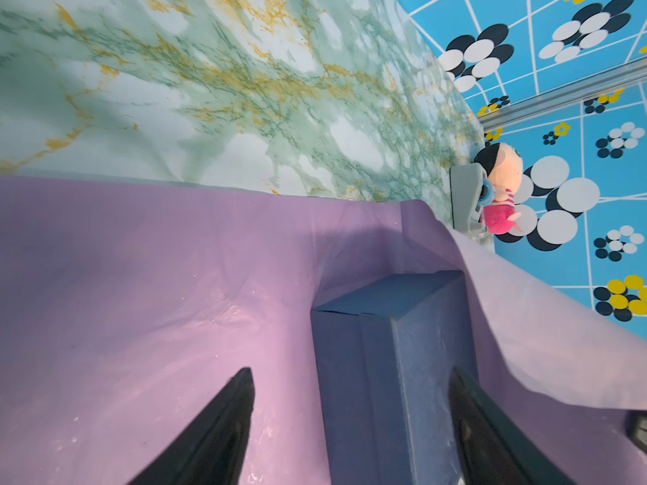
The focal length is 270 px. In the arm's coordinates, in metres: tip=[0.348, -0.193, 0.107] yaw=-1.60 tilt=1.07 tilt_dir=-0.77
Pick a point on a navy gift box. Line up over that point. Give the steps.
Navy gift box: pixel (394, 337)
Spot straight below the gripper: (216, 350)
Gap right in the image ~ 0.068 m
Gap up in the image ~ 0.005 m
Image right, in the arm's axes = (cos(yaw), sin(yaw)) = (cos(-1.60), sin(-1.60)) = (-0.029, -1.000)
Image up, in the arm's axes = (-sin(yaw), cos(yaw)) = (1.000, -0.029)
Move = gap right * image right + gap up * image up = 0.068 * (-0.029, -1.000) + 0.005 * (1.000, -0.029) = (0.003, -0.068) m
Goal = tip + move = (0.348, -0.193) + (0.003, -0.068) = (0.351, -0.261) m
Distance to move = sqrt(0.003**2 + (-0.068)**2) = 0.068 m
Lined up before the move (within 0.02 m)? 0.068 >= 0.02, so no
